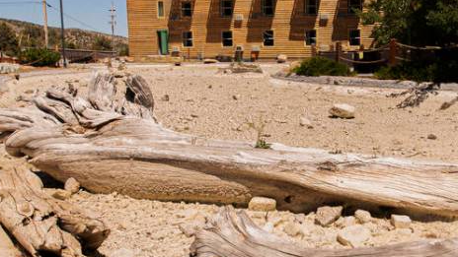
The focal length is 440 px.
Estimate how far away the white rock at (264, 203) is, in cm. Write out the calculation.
Edge pixels: (248, 203), (276, 205)
Actual size ~ 38.3 cm
Size in pixels = sqrt((276 - 248)**2 + (205 - 203)**2) = 28 px
Distance from the camera = focal length * actual size / size in pixels = 440 * 38.3 / 28 = 601.9 cm
